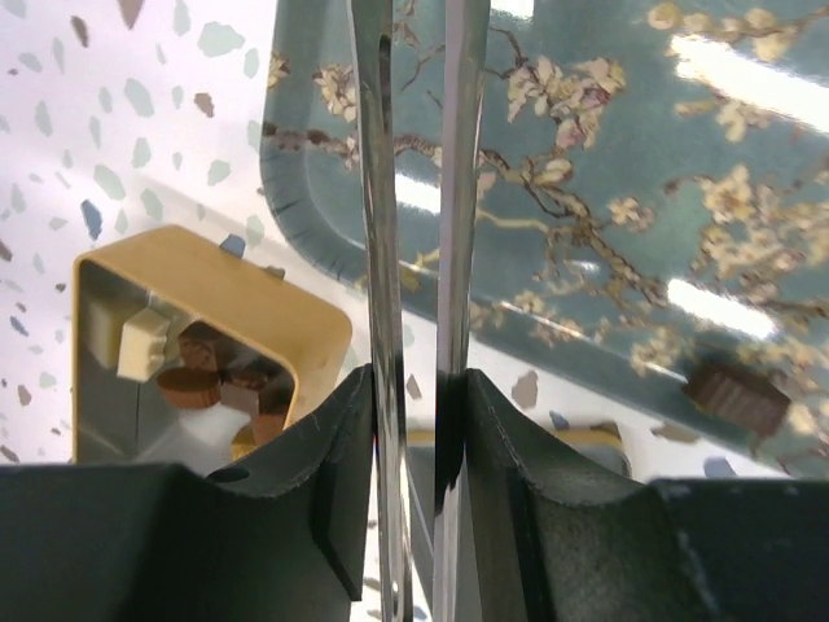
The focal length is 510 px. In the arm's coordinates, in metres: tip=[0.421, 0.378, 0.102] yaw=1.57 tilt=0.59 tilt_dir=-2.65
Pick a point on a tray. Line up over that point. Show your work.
Tray: pixel (652, 230)
Going straight down, the gripper lands at: (473, 304)
Offset right in the picture ≈ 0.065 m
Offset up in the picture ≈ 0.035 m
Picture right, in the arm's axes = (cos(yaw), sin(yaw)) = (cos(1.57), sin(1.57)) = (0.001, 1.000)
Picture up, in the arm's axes = (-sin(yaw), cos(yaw)) = (-1.000, 0.001)
Move = offset right · picture right + offset up · picture up = 0.065 · (0.001, 1.000) + 0.035 · (-1.000, 0.001) = (-0.035, 0.065) m
Goal = tip + move = (0.421, 0.378) + (-0.035, 0.065) = (0.386, 0.443) m
Length of the move = √((-0.035)² + 0.065²) = 0.074 m
Lined up before moving (within 0.02 m)? 0.074 ≥ 0.02, so no
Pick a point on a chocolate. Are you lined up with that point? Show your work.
Chocolate: pixel (185, 388)
Going straight down, the gripper lands at: (473, 304)
Offset right in the picture ≈ -0.150 m
Offset up in the picture ≈ -0.058 m
Picture right, in the arm's axes = (cos(yaw), sin(yaw)) = (cos(1.57), sin(1.57)) = (0.001, 1.000)
Picture up, in the arm's axes = (-sin(yaw), cos(yaw)) = (-1.000, 0.001)
Move = offset right · picture right + offset up · picture up = -0.150 · (0.001, 1.000) + (-0.058) · (-1.000, 0.001) = (0.058, -0.150) m
Goal = tip + move = (0.421, 0.378) + (0.058, -0.150) = (0.479, 0.228) m
Length of the move = √(0.058² + (-0.150)²) = 0.161 m
Lined up (within 0.02 m)? 0.161 ≥ 0.02, so no
